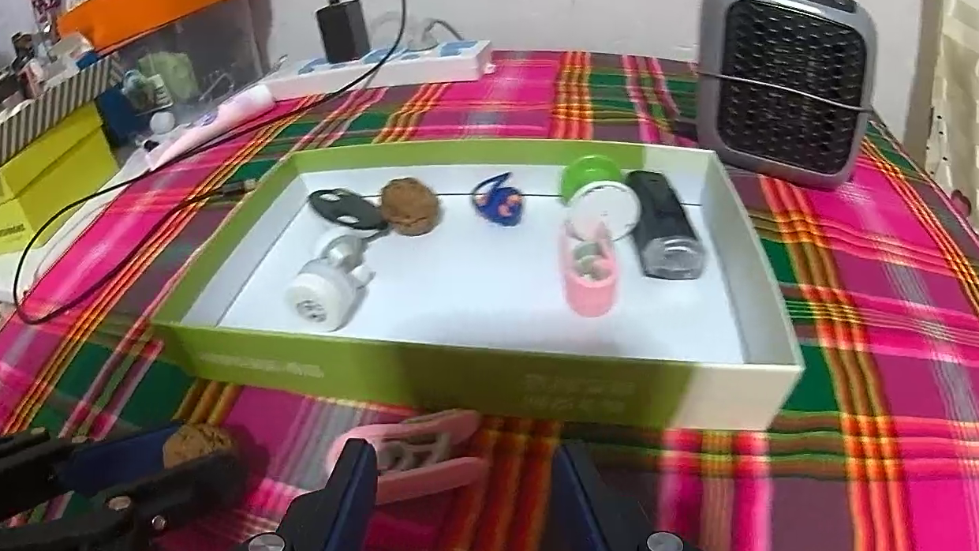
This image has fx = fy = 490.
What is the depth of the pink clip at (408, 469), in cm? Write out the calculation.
True span ≈ 2.4 cm
Edge pixels: (400, 422), (414, 497)
Span in pixels = √((414 − 400)² + (497 − 422)²) = 76 px
Distance = focal length × true span / span in pixels = 490 × 2.4 / 76 = 15.5 cm
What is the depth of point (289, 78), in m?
0.455
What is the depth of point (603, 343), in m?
0.184
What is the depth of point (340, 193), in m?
0.257
